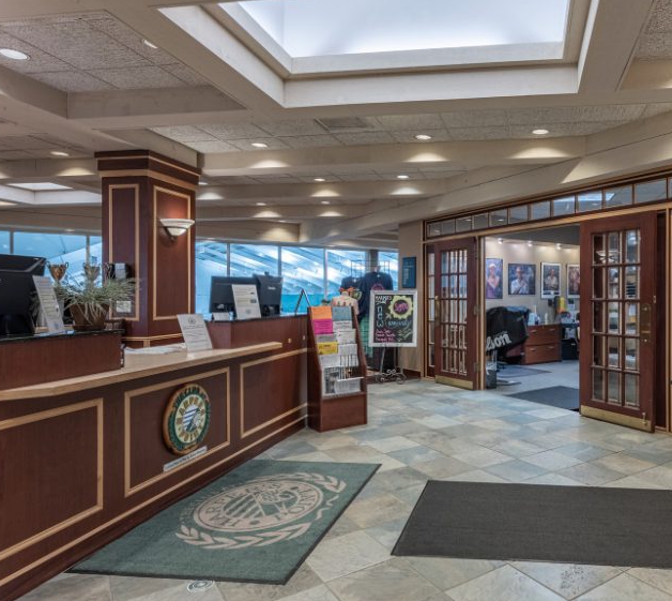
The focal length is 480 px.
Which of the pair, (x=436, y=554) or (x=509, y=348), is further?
(x=509, y=348)

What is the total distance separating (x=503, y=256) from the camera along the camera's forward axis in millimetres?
10115

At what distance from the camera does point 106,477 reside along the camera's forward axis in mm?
2836

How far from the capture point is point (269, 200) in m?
7.97

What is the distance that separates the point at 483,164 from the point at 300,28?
274cm

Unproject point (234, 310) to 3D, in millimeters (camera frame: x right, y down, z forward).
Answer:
(-951, 89, 4569)

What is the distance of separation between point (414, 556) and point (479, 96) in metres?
3.22

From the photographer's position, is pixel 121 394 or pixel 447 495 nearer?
pixel 121 394

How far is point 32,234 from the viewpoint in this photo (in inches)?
396

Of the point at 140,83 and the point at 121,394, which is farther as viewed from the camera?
the point at 140,83

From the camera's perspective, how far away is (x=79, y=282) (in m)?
3.06

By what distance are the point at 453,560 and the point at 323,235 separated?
886 centimetres

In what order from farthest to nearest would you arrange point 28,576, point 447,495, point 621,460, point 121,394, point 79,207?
point 79,207 → point 621,460 → point 447,495 → point 121,394 → point 28,576

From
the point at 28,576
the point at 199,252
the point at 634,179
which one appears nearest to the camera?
the point at 28,576

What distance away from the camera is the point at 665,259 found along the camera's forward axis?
487 cm

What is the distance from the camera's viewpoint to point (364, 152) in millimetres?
5616

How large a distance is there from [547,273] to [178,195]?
27.3 feet

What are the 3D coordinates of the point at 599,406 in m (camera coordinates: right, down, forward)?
(3.01, 1.21, 5.50)

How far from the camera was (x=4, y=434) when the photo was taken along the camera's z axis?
2.30 meters

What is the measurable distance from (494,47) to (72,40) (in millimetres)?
2944

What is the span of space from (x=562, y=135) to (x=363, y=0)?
2.71 meters

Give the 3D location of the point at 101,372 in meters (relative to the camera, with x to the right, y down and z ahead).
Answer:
(-1.36, 0.41, 2.82)

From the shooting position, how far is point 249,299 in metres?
4.63
